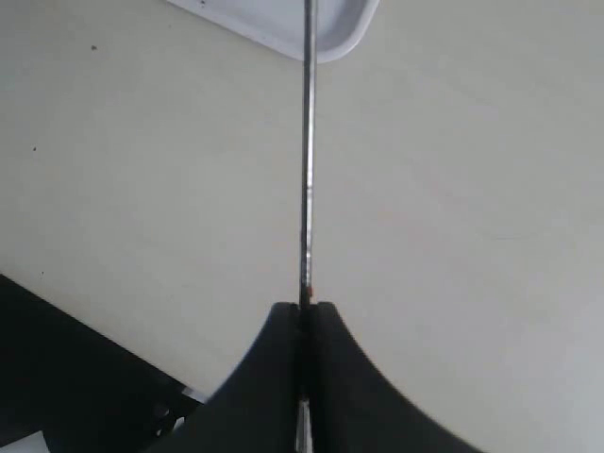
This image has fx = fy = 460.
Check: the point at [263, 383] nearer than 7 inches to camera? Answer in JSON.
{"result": true}

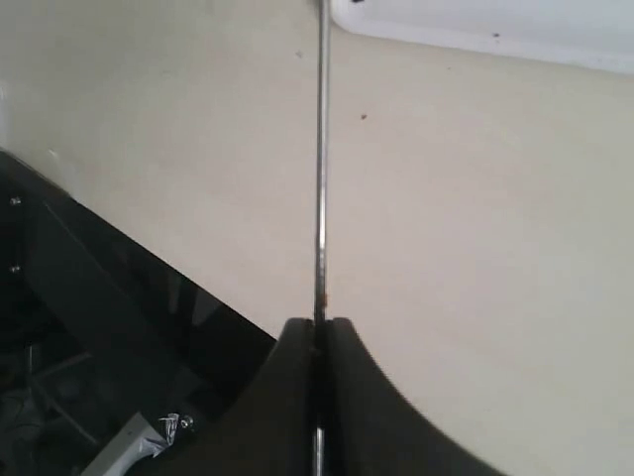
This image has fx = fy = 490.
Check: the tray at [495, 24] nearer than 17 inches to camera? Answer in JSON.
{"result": true}

